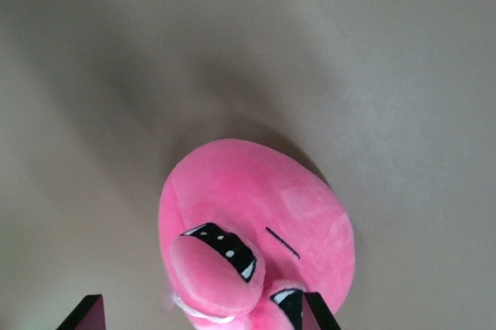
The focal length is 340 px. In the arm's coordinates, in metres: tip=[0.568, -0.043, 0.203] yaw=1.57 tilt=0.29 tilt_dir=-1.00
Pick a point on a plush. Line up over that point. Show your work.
Plush: pixel (255, 232)
Spot straight below the gripper: (217, 272)
Gap right in the picture ≈ 0.013 m
Gap up in the picture ≈ 0.000 m
Picture right, in the arm's axes = (cos(yaw), sin(yaw)) = (cos(1.57), sin(1.57)) = (0.001, 1.000)
Picture up, in the arm's axes = (-sin(yaw), cos(yaw)) = (-1.000, 0.001)
Move = gap right × picture right + gap up × picture up = 0.013 × (0.001, 1.000) + 0.000 × (-1.000, 0.001) = (0.000, 0.013) m
New position = tip + move = (0.568, -0.043) + (0.000, 0.013) = (0.568, -0.030) m
Distance to move = √(0.000² + 0.013²) = 0.013 m
Lined up before the move (within 0.02 m)? 0.013 < 0.02, so yes
